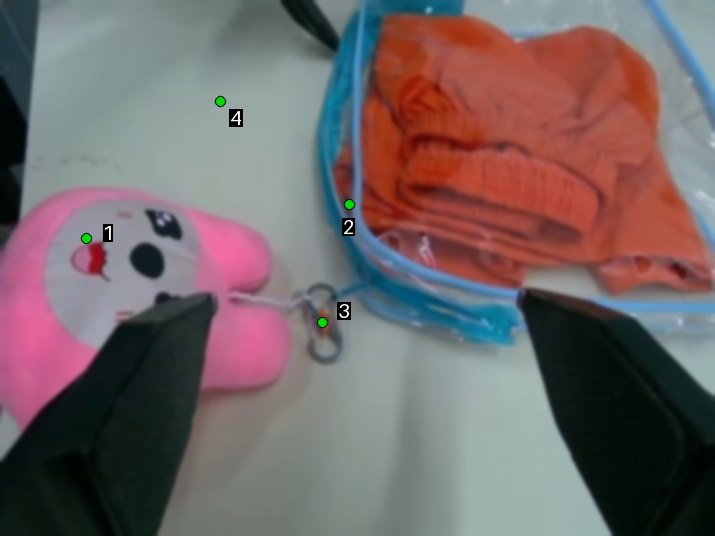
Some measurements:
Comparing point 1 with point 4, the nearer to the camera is point 1.
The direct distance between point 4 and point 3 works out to 185 mm.
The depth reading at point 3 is 182 mm.
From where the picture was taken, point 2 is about 189 mm away.
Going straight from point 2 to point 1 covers 98 mm.
